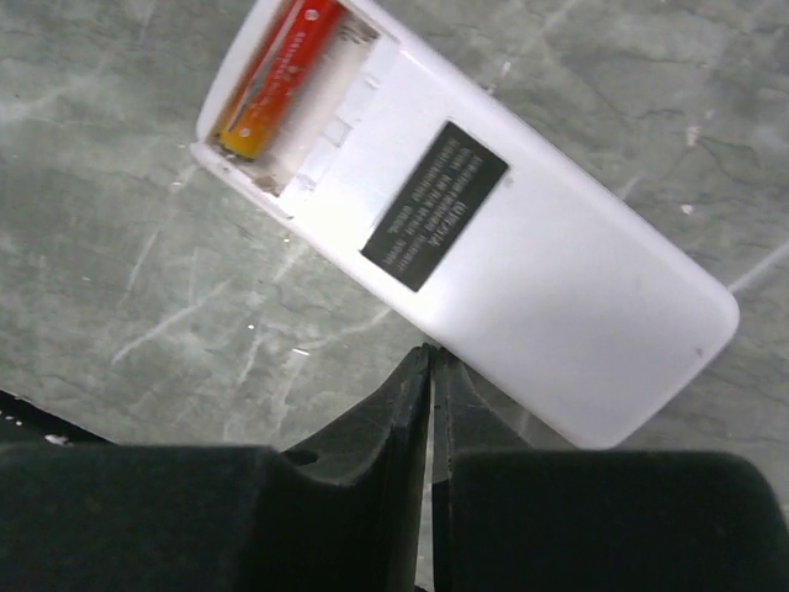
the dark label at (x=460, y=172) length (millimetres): 36
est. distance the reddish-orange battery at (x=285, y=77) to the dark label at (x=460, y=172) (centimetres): 5
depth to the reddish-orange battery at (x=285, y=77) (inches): 5
